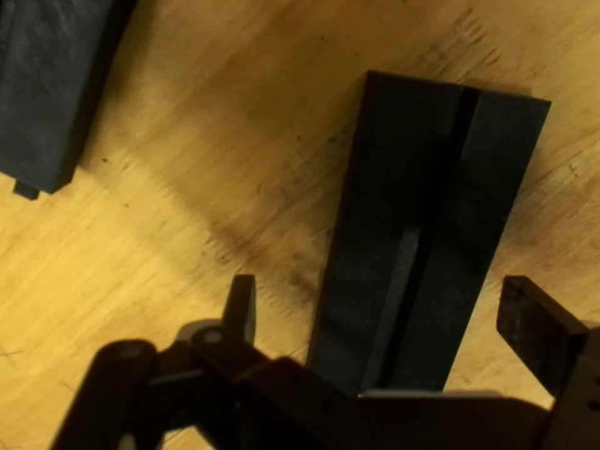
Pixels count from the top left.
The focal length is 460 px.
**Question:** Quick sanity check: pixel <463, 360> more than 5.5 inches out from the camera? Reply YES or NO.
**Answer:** YES

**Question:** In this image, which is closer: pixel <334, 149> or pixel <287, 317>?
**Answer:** pixel <334, 149>

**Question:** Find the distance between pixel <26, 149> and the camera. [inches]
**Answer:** 6 inches

